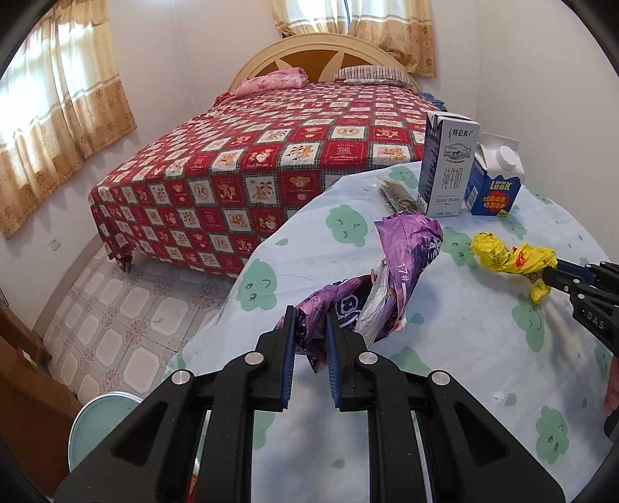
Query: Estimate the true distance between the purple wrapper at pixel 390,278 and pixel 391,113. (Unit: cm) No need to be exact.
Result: 79 cm
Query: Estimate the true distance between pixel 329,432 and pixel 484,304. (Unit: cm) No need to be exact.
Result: 18 cm
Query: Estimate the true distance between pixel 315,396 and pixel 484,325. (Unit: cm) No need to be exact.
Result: 16 cm
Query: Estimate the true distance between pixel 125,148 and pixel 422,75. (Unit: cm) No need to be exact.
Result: 286 cm
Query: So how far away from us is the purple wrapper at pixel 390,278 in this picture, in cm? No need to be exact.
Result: 14 cm
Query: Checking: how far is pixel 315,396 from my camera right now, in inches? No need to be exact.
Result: 6 in
